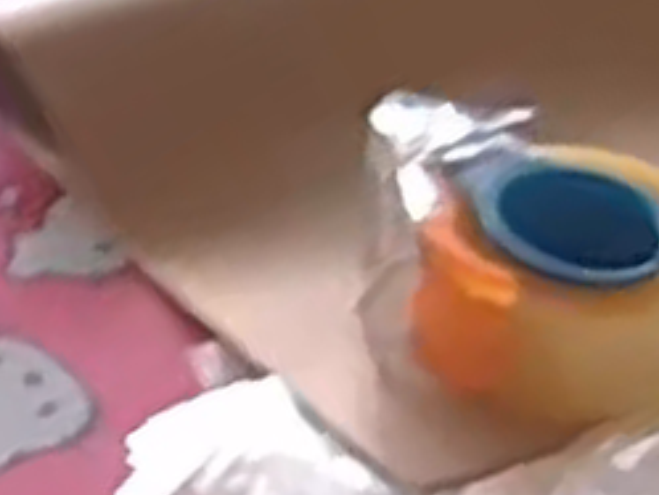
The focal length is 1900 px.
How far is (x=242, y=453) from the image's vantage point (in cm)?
71.9

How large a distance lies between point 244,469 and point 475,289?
11.4 cm

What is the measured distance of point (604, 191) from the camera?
2.589 ft

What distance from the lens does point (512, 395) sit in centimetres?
76.5

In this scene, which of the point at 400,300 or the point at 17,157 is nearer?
the point at 400,300

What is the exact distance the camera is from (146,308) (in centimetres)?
81.5

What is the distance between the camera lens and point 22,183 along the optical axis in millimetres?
881

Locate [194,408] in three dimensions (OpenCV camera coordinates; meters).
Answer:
(-0.054, 0.064, 0.756)

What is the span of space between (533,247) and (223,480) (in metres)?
0.154

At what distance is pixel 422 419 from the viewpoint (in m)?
0.780

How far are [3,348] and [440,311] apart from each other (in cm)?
18.4

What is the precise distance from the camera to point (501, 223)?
77.0 centimetres

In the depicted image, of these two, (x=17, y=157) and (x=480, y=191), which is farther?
(x=17, y=157)

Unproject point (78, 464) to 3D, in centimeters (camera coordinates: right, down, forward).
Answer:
(-9.8, 8.4, 73.2)

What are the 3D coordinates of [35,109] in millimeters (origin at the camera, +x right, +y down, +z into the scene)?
(-141, -66, 910)

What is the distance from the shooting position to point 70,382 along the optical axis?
0.776 metres

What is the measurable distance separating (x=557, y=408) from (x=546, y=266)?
6.0 centimetres

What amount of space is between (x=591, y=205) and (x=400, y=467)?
13.2 centimetres

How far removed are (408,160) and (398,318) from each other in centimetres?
7.8

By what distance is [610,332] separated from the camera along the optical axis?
29.28 inches
